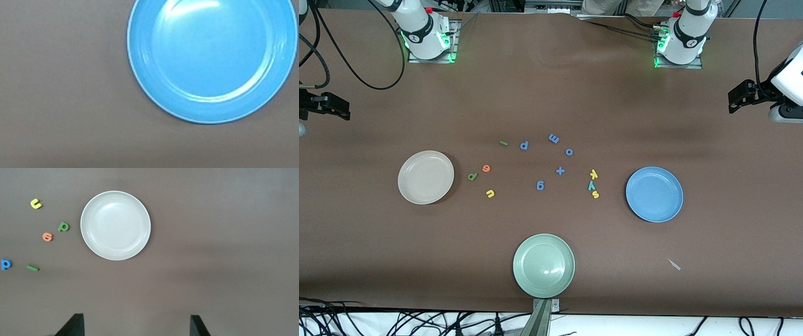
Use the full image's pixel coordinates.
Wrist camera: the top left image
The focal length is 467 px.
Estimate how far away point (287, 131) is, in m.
0.581
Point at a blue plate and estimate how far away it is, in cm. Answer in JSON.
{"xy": [212, 36], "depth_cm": 55.7}
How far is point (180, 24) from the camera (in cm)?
55.4
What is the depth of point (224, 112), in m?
0.561
